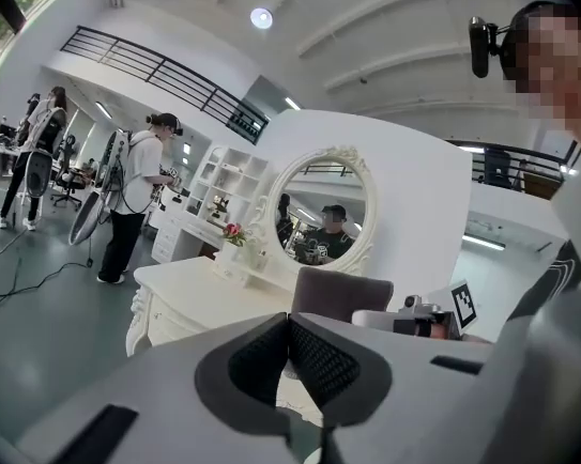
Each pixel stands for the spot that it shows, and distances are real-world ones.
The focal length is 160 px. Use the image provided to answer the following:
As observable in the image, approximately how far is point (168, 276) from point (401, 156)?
158.4 cm

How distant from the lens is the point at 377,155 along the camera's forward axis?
1207mm

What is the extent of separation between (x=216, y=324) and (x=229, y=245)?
0.36 meters

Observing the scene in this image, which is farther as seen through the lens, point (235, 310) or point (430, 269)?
point (430, 269)

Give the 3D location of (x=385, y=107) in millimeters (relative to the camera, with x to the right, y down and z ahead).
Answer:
(2846, -3693, 3714)

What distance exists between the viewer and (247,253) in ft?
2.43

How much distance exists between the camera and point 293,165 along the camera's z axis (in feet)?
2.58

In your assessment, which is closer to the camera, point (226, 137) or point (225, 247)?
point (225, 247)

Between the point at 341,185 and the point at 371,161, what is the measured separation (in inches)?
24.60

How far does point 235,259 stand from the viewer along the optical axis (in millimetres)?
699

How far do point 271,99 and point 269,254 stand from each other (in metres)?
5.15

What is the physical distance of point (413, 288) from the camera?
28.25 inches

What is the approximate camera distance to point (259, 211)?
0.79 metres

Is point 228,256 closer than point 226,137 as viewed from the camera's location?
Yes

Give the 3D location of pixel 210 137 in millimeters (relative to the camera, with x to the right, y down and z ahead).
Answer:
(-1825, -2197, 3165)

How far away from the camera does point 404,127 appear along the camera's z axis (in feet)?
3.69

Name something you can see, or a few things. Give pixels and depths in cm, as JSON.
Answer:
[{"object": "cloth", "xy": [340, 294], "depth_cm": 18.6}, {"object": "table", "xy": [207, 285], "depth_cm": 54.1}]

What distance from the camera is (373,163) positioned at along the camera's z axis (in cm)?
119.7
